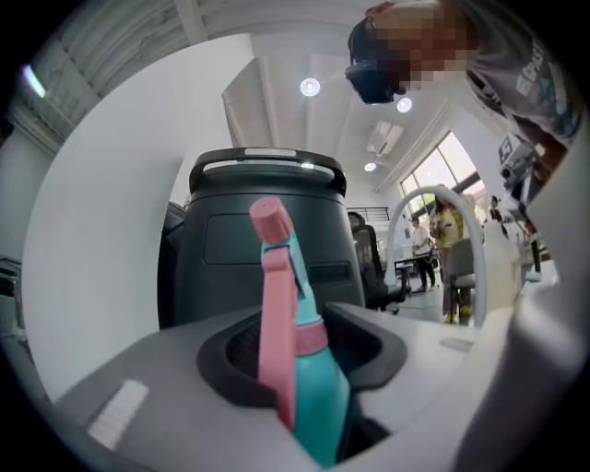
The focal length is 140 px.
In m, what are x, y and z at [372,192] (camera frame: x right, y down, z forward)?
(4.101, -2.358, 6.885)

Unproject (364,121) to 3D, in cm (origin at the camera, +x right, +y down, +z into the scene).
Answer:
(264.7, -452.5, 428.1)

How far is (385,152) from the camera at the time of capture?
5.103 m

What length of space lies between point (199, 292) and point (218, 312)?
6.0 cm

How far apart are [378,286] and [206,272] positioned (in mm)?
1120

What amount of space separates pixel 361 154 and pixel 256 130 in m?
5.011

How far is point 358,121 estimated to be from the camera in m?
4.335

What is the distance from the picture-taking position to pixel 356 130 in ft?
15.583

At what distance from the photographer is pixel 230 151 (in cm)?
28.6

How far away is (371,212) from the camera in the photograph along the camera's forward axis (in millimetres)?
6669

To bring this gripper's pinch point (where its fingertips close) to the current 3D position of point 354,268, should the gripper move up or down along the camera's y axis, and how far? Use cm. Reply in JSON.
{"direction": "down", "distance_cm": 3.5}

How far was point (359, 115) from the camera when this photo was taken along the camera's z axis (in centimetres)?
409.0

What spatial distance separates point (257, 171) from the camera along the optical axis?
0.348 metres

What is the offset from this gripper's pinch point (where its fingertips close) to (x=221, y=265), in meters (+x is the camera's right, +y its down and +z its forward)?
(-0.172, 0.011, 0.166)

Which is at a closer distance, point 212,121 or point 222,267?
point 222,267

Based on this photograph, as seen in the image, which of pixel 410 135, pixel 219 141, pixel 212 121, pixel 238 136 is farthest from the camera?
pixel 238 136

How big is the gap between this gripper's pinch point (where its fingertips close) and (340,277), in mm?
240

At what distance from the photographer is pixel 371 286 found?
101.0 centimetres

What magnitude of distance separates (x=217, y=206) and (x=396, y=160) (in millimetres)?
7156

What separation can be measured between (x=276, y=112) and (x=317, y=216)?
6238 mm

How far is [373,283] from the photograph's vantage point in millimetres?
1001

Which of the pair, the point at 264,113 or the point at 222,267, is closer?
the point at 222,267

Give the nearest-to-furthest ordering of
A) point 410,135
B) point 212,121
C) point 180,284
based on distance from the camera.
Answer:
point 180,284
point 212,121
point 410,135

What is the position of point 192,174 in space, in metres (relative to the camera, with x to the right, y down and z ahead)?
(-0.279, -0.161, 0.301)

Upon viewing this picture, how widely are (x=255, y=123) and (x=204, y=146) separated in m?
4.656

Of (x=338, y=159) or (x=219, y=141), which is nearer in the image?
(x=219, y=141)

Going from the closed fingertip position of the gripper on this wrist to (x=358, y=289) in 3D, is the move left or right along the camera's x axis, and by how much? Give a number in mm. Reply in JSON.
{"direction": "right", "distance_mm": 149}
